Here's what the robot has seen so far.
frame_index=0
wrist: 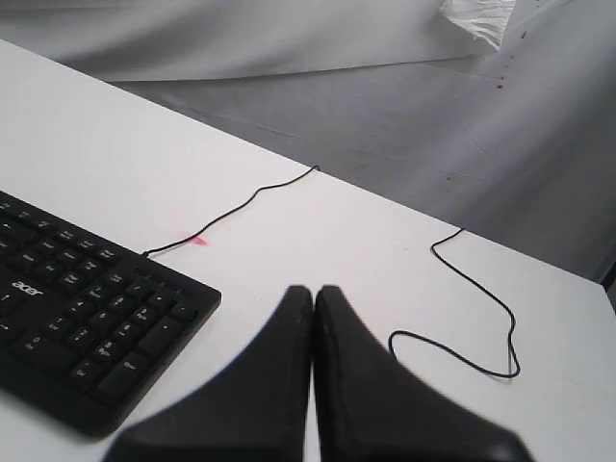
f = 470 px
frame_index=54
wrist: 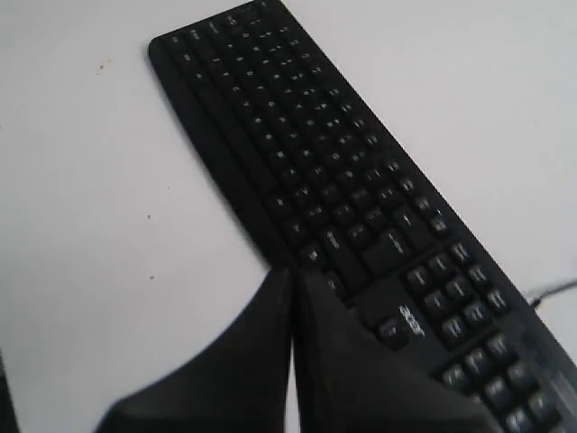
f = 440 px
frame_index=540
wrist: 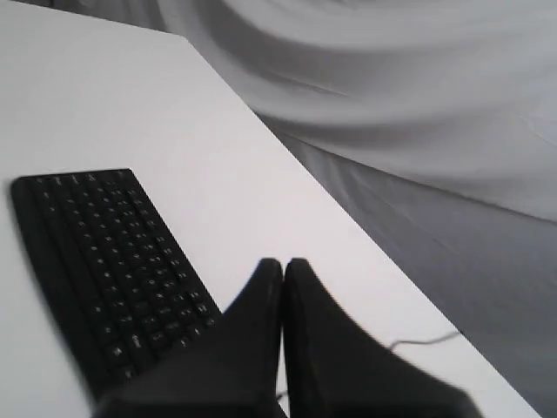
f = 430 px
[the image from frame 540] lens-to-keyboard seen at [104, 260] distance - 45 centimetres.
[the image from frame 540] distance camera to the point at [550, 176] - 101 centimetres.
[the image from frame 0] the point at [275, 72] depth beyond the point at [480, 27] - 21 centimetres.
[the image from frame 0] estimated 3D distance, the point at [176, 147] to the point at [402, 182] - 75 centimetres.
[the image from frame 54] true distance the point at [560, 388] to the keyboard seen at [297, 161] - 23 centimetres.
